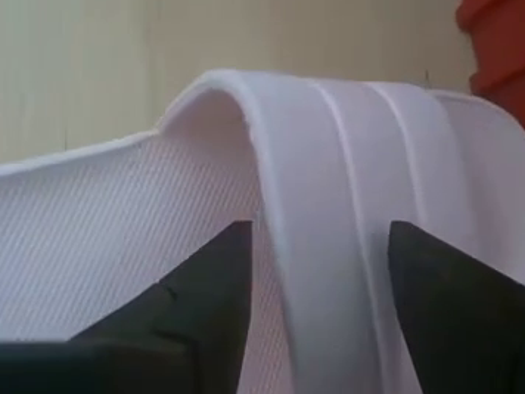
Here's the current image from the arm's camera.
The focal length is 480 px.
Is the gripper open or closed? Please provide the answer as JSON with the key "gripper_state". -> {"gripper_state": "open"}
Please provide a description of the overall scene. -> A pale, whitish piece of fabric with raised seams and a curled fold lies on a light-coloured surface. Dark gripper fingers extend into the view from the lower part of the image, on either side of the fold. Part of a red object appears in the upper right corner.
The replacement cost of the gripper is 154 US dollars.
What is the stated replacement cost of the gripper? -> 154 US dollars.
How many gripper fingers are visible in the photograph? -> Two gripper fingers are visible.
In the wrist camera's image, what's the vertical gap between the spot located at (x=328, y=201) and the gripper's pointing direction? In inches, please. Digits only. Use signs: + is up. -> 0.5
